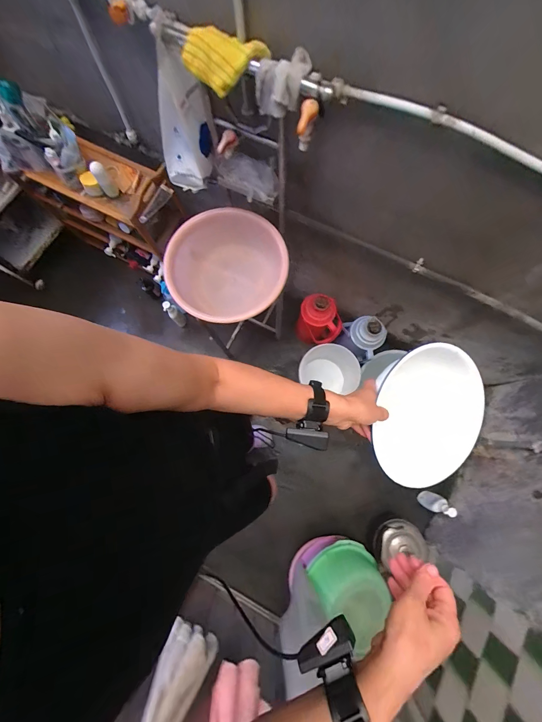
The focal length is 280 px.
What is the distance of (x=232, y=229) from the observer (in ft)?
3.166

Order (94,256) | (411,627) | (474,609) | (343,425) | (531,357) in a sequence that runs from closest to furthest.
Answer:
1. (411,627)
2. (343,425)
3. (474,609)
4. (531,357)
5. (94,256)

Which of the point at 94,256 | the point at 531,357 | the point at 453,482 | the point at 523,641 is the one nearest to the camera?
the point at 523,641

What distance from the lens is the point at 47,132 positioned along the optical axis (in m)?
0.845

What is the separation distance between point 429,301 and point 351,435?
2.427 feet

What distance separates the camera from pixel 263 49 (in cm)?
52.9

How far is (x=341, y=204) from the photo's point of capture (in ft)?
2.995

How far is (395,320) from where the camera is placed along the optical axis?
1.270 meters

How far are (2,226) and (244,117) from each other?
1326 mm

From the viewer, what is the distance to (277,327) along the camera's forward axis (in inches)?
57.96

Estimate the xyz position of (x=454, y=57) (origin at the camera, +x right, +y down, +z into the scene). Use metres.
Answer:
(0.380, -0.630, 0.582)

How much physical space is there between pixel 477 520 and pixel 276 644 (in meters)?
0.943

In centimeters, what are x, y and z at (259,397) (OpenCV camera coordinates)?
(-1.7, 5.4, 41.7)

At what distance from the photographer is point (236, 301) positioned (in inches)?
41.65

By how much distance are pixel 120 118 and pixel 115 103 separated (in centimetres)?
7.1

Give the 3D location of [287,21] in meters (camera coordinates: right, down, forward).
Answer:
(0.035, -0.740, 0.613)

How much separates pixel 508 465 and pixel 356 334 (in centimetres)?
76.9

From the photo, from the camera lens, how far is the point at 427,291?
1091mm

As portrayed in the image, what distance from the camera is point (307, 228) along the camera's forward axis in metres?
1.018

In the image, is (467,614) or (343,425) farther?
(467,614)

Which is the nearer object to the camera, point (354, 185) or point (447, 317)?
point (354, 185)

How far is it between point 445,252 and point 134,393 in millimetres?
1138

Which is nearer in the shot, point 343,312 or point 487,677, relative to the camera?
point 487,677
